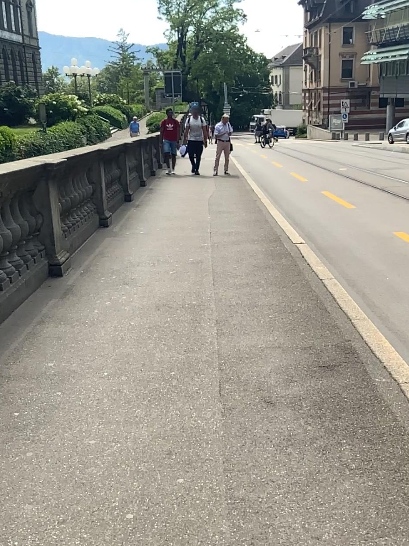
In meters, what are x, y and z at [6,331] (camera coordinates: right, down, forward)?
(-1.26, 0.37, 4.53)

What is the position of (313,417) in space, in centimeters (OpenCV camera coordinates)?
(54, 72, 345)

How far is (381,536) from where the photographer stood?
2.44 meters

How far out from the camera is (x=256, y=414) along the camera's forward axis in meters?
3.49

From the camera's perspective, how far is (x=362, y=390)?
3.77 meters

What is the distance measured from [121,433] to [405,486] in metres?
1.30

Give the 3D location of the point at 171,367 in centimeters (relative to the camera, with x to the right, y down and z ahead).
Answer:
(-19, 56, 411)

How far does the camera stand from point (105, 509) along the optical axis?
2.64 m

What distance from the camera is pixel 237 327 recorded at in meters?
4.80

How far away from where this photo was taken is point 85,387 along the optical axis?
12.5ft

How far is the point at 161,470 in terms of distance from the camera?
2933mm

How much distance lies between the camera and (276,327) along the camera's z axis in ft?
15.8

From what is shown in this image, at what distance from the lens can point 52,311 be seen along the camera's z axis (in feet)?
16.3
